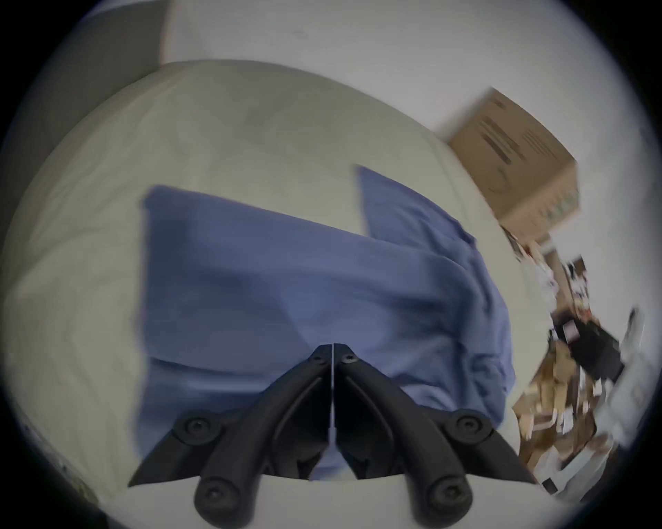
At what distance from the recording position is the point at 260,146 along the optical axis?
221 mm

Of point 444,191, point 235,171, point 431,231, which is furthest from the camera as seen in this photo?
point 444,191

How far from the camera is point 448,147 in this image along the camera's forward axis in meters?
0.844

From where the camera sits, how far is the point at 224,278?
5.63 inches

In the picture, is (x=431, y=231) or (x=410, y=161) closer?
(x=431, y=231)

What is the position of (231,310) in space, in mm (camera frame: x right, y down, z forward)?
(-77, 35, 138)

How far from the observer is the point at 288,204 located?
0.200 metres

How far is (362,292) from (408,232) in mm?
131

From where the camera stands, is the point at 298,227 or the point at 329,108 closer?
the point at 298,227

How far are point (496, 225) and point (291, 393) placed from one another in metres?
0.903

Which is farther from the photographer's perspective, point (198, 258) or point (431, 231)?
point (431, 231)

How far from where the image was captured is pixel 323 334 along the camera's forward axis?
0.522 feet

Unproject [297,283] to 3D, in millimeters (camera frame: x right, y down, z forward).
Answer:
(-29, 15, 165)

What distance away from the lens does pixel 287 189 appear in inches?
8.19

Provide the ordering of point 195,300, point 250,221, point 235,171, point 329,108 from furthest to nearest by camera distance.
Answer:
point 329,108, point 235,171, point 250,221, point 195,300

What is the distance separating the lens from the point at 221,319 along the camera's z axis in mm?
132

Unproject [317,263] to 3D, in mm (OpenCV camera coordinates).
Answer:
(-13, -1, 174)

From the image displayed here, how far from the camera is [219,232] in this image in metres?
0.150

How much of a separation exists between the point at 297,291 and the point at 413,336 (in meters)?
0.128

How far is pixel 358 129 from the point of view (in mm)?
367

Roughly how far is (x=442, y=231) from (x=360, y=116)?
37.9cm

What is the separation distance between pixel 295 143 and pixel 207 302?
24.7cm

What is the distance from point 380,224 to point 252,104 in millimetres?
322
